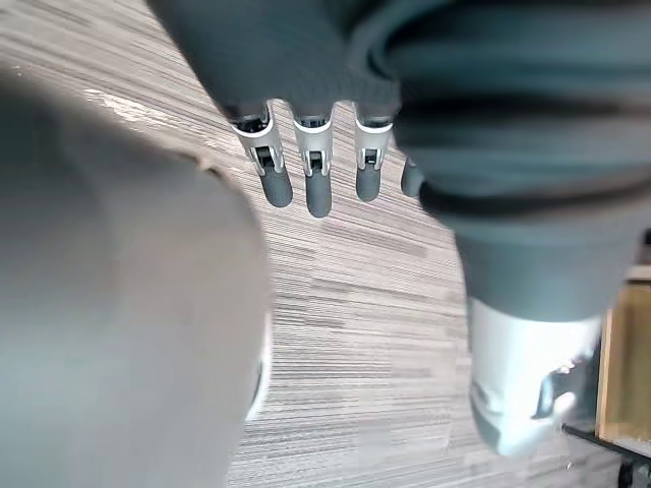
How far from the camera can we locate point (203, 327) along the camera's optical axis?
0.248ft

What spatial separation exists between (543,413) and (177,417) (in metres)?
0.080

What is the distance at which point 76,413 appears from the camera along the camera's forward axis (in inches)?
2.80

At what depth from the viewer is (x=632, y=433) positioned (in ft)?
2.792

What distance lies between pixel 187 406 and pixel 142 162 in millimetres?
62

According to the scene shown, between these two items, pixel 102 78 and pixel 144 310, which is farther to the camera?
pixel 102 78

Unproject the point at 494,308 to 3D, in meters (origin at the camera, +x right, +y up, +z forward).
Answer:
(0.031, -0.011, 0.058)

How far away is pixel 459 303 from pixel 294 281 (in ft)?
1.513

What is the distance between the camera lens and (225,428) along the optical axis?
0.088 m

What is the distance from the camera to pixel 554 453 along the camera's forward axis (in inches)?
40.27

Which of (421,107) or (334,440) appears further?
(334,440)

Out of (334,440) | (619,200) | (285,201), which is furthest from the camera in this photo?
(334,440)

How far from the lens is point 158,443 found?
0.091 metres

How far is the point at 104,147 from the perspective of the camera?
7.1 centimetres

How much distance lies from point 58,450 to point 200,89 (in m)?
0.529

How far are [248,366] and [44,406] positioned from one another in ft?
0.152

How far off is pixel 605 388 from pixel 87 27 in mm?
1460

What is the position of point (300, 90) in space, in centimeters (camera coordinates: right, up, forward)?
(-0.8, 3.9, 7.4)

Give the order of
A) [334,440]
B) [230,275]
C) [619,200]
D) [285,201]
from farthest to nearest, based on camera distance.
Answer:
[334,440] → [285,201] → [230,275] → [619,200]

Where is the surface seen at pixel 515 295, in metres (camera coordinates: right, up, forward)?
(0.032, -0.008, 0.054)

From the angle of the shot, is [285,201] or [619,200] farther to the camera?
[285,201]

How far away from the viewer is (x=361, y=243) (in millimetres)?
635

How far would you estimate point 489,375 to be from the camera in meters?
0.066
